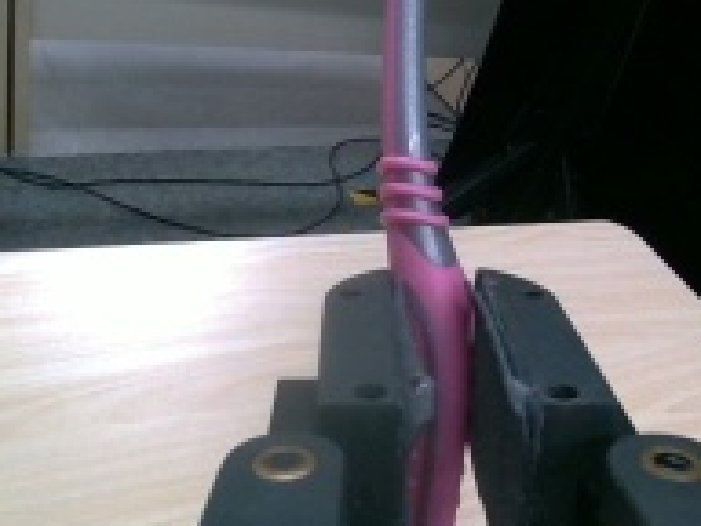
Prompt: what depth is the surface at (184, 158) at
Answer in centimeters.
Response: 168.3 cm

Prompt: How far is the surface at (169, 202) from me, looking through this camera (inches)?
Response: 61.5 in

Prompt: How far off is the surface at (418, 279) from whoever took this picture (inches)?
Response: 4.1 in

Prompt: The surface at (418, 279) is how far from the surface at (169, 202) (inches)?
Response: 59.3 in

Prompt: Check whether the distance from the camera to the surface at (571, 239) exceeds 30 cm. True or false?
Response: true

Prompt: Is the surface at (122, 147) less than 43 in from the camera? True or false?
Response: false

